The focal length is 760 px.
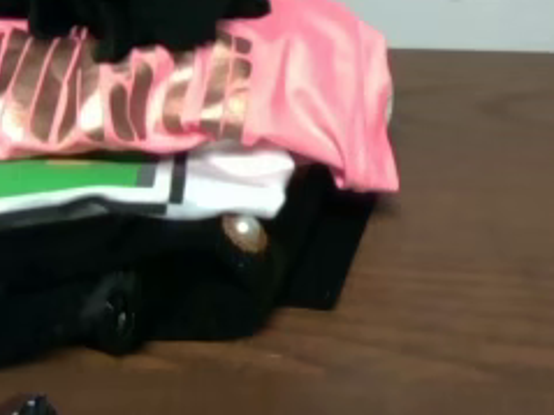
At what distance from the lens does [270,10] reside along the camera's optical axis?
0.38 m

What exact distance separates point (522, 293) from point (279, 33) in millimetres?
172

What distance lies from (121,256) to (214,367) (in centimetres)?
6.2

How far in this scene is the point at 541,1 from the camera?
56.1cm

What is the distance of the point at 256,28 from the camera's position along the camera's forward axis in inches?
14.33

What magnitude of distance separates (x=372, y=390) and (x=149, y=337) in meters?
0.10

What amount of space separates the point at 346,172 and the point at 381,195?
0.07m

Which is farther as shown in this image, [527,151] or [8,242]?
[527,151]

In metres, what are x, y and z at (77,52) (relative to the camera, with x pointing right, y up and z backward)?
(-0.084, 0.067, -0.340)

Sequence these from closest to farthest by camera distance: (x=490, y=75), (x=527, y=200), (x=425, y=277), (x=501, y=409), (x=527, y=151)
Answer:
(x=501, y=409) < (x=425, y=277) < (x=527, y=200) < (x=527, y=151) < (x=490, y=75)

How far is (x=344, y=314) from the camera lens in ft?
1.17

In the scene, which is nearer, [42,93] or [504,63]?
[42,93]

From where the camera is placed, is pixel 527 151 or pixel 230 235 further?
pixel 527 151

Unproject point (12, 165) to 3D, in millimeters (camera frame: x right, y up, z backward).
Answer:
(-104, 17, -324)

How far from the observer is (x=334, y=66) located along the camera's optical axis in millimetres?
368

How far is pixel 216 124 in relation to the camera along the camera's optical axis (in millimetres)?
336

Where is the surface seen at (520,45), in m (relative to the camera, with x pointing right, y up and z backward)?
(0.198, 0.132, -0.586)

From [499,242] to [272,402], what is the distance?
151 mm

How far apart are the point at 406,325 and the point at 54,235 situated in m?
0.16

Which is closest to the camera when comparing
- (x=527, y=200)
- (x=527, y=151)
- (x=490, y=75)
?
(x=527, y=200)

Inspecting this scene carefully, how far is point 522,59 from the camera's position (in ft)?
1.89

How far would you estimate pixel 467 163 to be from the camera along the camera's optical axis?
0.46 meters

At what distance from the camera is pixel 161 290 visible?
33.9 cm
